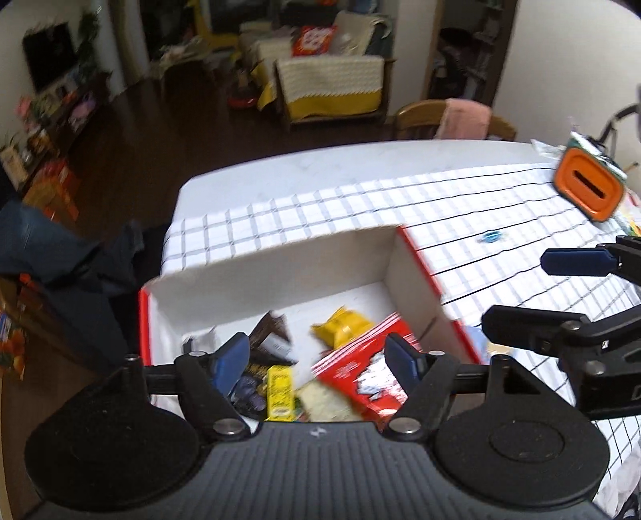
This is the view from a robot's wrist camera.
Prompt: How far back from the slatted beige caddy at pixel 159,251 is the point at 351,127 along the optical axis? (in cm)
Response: This photo doesn't show any slatted beige caddy.

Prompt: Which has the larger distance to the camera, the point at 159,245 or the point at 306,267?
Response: When the point at 159,245 and the point at 306,267 are compared by camera distance, the farther is the point at 159,245.

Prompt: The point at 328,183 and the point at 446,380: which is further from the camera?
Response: Between the point at 328,183 and the point at 446,380, the object deeper in the scene is the point at 328,183.

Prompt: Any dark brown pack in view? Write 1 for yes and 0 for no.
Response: 1

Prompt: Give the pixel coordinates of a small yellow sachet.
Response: 279,390

